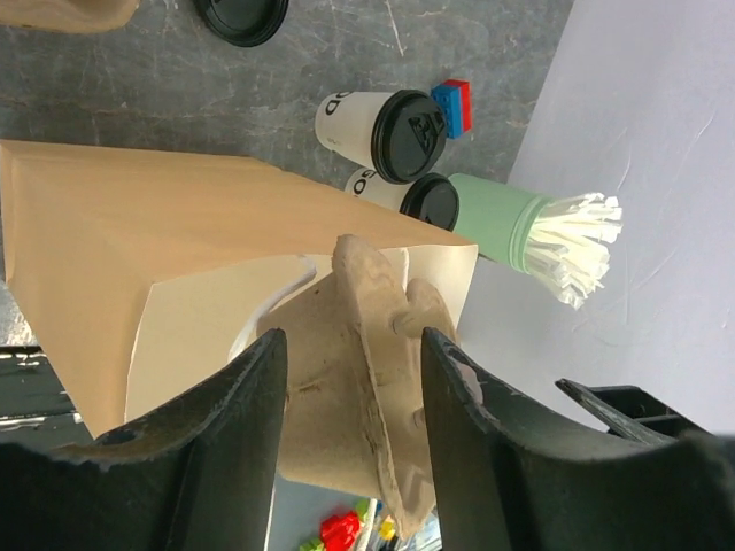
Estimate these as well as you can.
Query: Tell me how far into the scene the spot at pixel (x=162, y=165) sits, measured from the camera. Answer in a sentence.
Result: The photo places the spot at pixel (x=162, y=165) at a depth of 360 millimeters.
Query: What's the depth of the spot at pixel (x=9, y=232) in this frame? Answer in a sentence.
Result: The z-distance from the camera to the spot at pixel (x=9, y=232) is 341 millimeters.
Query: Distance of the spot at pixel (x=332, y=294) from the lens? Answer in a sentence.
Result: The photo places the spot at pixel (x=332, y=294) at a depth of 173 millimeters.
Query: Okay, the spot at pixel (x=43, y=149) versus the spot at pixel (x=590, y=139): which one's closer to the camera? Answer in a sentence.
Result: In this photo, of the spot at pixel (x=43, y=149) and the spot at pixel (x=590, y=139), the one closer to the camera is the spot at pixel (x=43, y=149).
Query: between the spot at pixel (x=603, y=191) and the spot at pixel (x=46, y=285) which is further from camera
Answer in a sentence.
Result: Between the spot at pixel (x=603, y=191) and the spot at pixel (x=46, y=285), the one lying at greater depth is the spot at pixel (x=603, y=191).
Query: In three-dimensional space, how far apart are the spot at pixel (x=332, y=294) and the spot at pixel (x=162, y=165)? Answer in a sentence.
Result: A string stretched from the spot at pixel (x=332, y=294) to the spot at pixel (x=162, y=165) would measure 249 millimeters.
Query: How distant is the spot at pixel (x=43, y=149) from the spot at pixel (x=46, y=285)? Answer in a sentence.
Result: The spot at pixel (x=43, y=149) lies at a distance from the spot at pixel (x=46, y=285) of about 124 millimeters.
